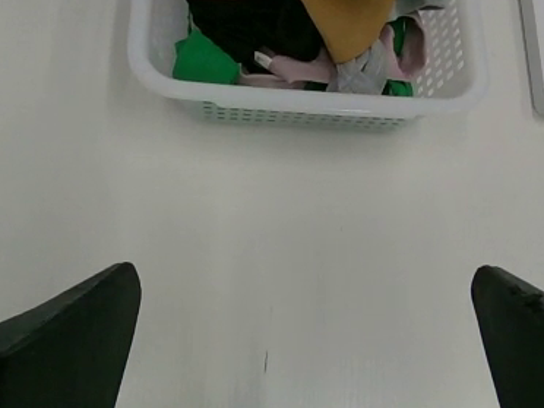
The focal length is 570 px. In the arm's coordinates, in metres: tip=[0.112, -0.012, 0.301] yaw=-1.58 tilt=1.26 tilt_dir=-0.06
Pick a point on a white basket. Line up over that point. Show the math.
White basket: at (451, 85)
Spot straight below the gripper: (247, 372)
Offset right in the picture ≈ 0.144 m
Offset up in the picture ≈ 0.217 m
Picture right, in the arm's axes = (cos(yaw), sin(yaw)) = (cos(-1.58), sin(-1.58)) = (-0.009, -1.000)
Picture up, in the arm's axes = (-sin(yaw), cos(yaw)) = (1.000, -0.009)
Move = offset right * picture right + offset up * picture up = 0.144 * (-0.009, -1.000) + 0.217 * (1.000, -0.009) = (0.216, -0.146) m
New position = tip + move = (0.112, -0.012) + (0.216, -0.146) = (0.328, -0.158) m
Distance to move = sqrt(0.216^2 + (-0.146)^2) = 0.261 m
Lined up before moving (within 0.02 m)? 0.261 >= 0.02, so no
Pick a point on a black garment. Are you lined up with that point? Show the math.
Black garment: at (275, 22)
Spot straight below the gripper: (247, 372)
Offset right in the picture ≈ 0.001 m
Offset up in the picture ≈ 0.244 m
Picture right, in the arm's axes = (cos(yaw), sin(yaw)) = (cos(-1.58), sin(-1.58)) = (-0.009, -1.000)
Picture up, in the arm's axes = (-sin(yaw), cos(yaw)) = (1.000, -0.009)
Move = offset right * picture right + offset up * picture up = 0.001 * (-0.009, -1.000) + 0.244 * (1.000, -0.009) = (0.244, -0.003) m
New position = tip + move = (0.112, -0.012) + (0.244, -0.003) = (0.356, -0.015) m
Distance to move = sqrt(0.244^2 + (-0.003)^2) = 0.244 m
Lined up (within 0.02 m)? 0.244 >= 0.02, so no
